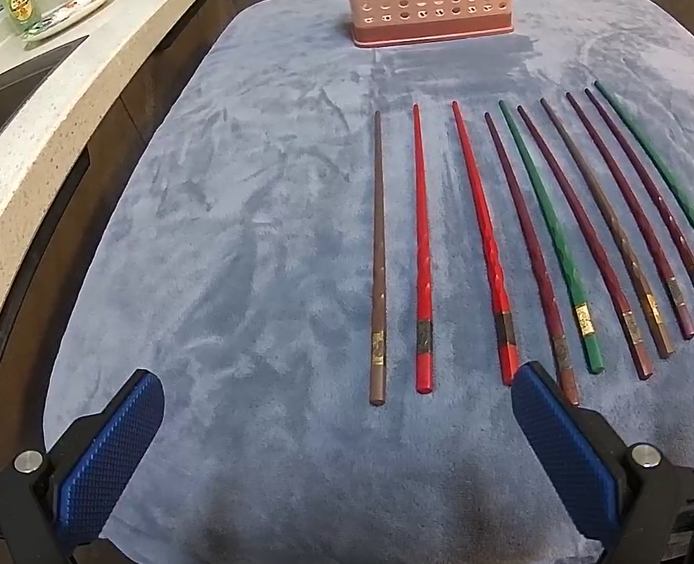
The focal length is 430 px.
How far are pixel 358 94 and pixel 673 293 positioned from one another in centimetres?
30.1

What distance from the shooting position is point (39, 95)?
0.35 meters

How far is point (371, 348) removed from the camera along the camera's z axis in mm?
222

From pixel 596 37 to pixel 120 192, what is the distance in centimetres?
57.9

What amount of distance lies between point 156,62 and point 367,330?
475 millimetres

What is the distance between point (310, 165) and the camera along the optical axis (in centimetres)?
31.0

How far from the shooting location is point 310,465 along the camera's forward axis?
0.642ft

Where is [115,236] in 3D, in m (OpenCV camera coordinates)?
(-0.185, -0.033, 0.304)

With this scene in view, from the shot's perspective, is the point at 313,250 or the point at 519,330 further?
the point at 313,250

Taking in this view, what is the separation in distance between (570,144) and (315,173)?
0.20 meters

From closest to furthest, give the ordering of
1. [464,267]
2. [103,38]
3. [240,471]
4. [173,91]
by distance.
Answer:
1. [240,471]
2. [464,267]
3. [103,38]
4. [173,91]

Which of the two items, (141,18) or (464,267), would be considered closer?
(464,267)

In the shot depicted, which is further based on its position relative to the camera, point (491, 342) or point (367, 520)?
point (491, 342)

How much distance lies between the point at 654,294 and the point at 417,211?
16.3cm

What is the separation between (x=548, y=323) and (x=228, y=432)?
0.591 ft

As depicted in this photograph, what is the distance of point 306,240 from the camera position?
272 millimetres

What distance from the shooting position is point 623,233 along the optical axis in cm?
23.1

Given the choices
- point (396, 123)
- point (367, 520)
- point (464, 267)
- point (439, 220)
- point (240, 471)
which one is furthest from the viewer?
point (396, 123)

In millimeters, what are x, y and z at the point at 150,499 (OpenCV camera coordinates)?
(-104, 121, 191)

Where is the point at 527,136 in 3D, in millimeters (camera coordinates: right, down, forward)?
(142, -110, 296)

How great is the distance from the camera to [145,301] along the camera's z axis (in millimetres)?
265

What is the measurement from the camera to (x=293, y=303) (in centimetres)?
24.8

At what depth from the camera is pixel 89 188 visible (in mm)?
364
